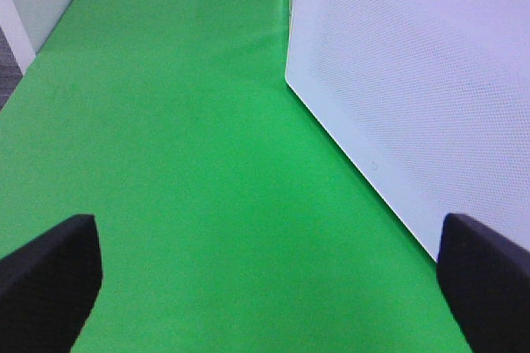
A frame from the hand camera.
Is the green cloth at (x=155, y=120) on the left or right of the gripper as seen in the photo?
Left.
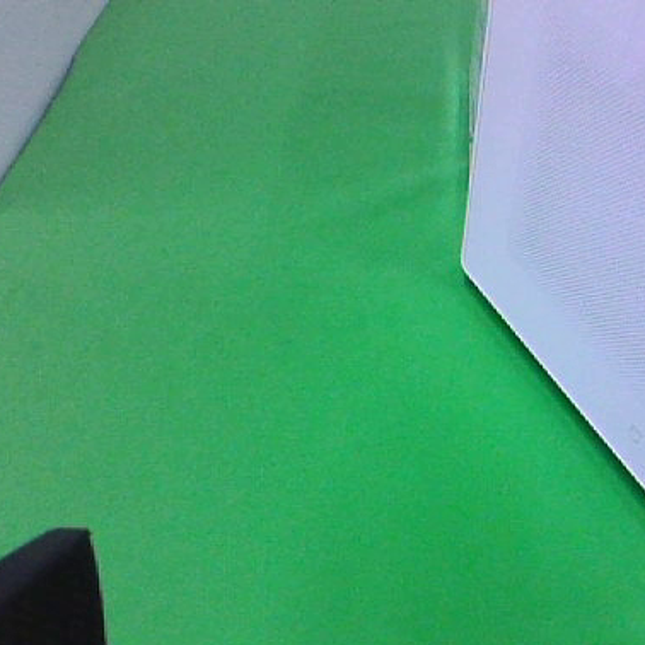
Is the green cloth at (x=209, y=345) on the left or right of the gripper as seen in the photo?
Left.
